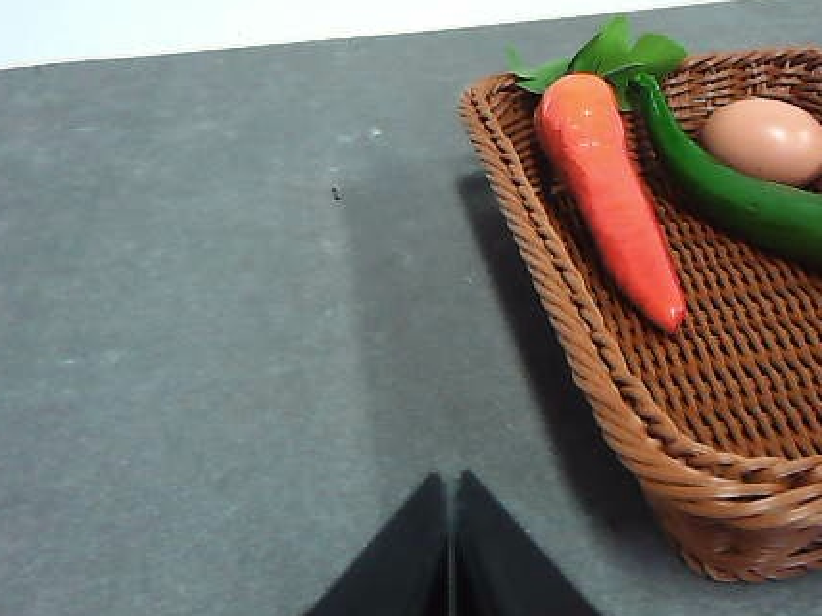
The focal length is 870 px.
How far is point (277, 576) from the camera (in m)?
0.265
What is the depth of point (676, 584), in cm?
25.6
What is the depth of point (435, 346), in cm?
36.0
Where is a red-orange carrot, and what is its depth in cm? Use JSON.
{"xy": [580, 127], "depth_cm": 38.6}
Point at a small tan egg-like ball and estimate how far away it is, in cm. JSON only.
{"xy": [765, 137], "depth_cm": 40.9}
